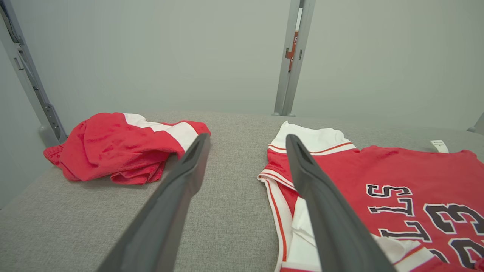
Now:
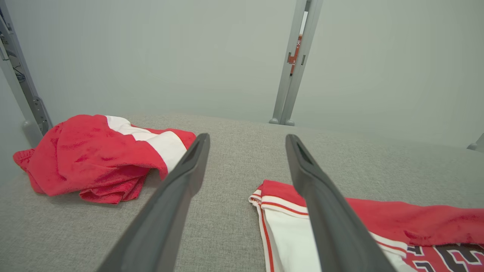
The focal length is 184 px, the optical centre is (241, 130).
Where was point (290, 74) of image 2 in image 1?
[289, 70]
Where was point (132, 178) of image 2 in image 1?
[155, 163]
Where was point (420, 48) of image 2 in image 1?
[412, 36]
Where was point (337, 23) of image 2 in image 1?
[331, 18]
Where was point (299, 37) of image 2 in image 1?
[295, 33]
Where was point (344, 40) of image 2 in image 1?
[338, 33]
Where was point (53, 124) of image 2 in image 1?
[65, 130]
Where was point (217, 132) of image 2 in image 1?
[224, 124]
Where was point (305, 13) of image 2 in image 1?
[300, 9]
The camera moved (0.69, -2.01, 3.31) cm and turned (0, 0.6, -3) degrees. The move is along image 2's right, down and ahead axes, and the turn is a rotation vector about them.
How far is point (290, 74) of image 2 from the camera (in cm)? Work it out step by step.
In image 1: (289, 70)
Lens distortion: small
Without the rotation = (289, 70) rotated by (0, -0.6, 3) degrees = (290, 73)
Disparity in y = 73 - 74 = -1 px, too small to triangulate
Estimated depth ≈ 69.6 cm
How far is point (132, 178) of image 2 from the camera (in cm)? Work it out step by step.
In image 1: (155, 163)
Lens distortion: small
Without the rotation = (155, 163) rotated by (0, -0.6, 3) degrees = (151, 159)
Disparity in x = 151 - 132 = 19 px
Pixels from centre = 151 - 241 = -90 px
Depth = (focal length · move right - pixels from centre · move ahead) / disparity = (184 · 0.69 - (-90) · 3.31) / 19 = (126.96 - (-297.9)) / 19 = 424.86 / 19 = 22.4 cm
